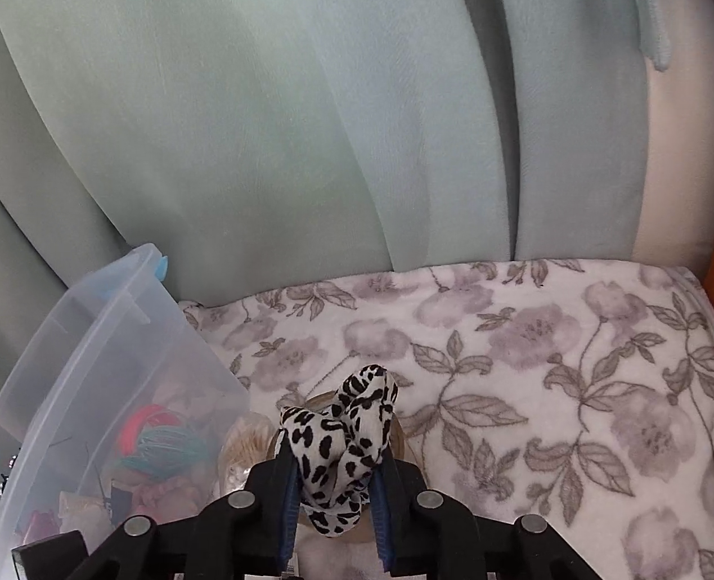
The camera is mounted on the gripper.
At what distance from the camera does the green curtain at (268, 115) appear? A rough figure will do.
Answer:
Looks like 23 cm.
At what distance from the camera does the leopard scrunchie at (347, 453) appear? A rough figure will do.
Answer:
Looks like 10 cm.
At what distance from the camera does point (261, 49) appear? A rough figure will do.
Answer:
Looks like 19 cm.
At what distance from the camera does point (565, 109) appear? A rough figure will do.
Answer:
Looks like 17 cm.
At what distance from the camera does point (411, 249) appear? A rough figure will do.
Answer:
Looks like 30 cm.
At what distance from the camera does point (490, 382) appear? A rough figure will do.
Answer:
Looks like 22 cm.
